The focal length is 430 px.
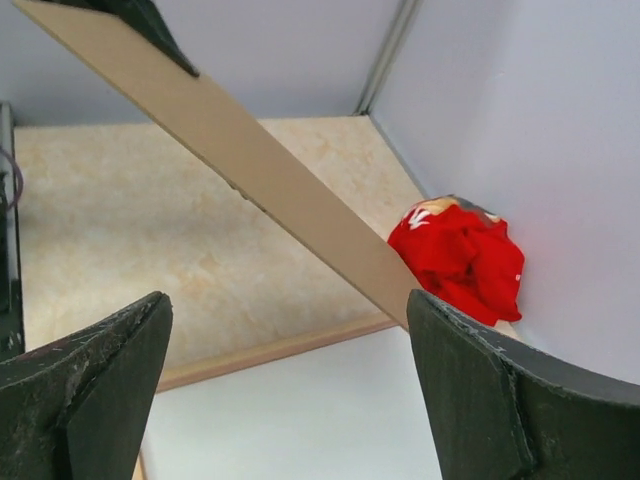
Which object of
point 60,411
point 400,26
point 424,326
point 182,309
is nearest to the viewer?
point 60,411

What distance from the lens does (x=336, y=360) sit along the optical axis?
605 mm

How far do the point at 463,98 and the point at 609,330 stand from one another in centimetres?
45.2

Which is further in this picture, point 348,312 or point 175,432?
point 348,312

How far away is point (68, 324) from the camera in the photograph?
52.2 cm

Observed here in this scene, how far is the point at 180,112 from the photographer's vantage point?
30.4cm

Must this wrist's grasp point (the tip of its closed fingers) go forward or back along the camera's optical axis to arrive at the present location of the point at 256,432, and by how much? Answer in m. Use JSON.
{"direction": "forward", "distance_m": 0.365}

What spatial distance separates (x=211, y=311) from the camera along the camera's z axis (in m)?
0.59

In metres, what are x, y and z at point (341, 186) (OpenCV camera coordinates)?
(0.040, -0.102, 0.831)

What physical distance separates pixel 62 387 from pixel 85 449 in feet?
0.06

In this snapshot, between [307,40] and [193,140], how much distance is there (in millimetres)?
648

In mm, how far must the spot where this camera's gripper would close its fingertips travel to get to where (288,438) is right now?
433

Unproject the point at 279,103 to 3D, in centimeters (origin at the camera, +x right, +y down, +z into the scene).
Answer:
(-8.9, -29.7, 94.0)

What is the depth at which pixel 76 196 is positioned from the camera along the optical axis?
0.64m

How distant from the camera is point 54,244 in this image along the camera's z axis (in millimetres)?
580

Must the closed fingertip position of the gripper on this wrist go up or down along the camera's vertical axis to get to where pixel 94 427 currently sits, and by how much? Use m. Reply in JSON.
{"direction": "down", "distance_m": 0.019}

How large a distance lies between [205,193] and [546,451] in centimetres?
69.9

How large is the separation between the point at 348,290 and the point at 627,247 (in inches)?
15.33

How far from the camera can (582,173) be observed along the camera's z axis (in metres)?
0.64

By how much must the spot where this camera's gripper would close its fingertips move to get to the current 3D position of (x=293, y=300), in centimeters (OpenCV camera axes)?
(-2.9, 6.9, 49.6)

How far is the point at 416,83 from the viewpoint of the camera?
2.954 feet

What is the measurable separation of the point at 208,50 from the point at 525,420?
0.83m

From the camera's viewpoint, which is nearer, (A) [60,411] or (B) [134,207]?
(A) [60,411]

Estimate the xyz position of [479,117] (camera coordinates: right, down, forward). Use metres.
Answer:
(0.283, -0.218, 0.782)

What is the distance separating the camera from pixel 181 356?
1.778 feet

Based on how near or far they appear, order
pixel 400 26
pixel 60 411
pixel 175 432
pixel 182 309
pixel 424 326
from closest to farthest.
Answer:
pixel 60 411, pixel 424 326, pixel 175 432, pixel 182 309, pixel 400 26

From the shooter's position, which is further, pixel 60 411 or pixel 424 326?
pixel 424 326
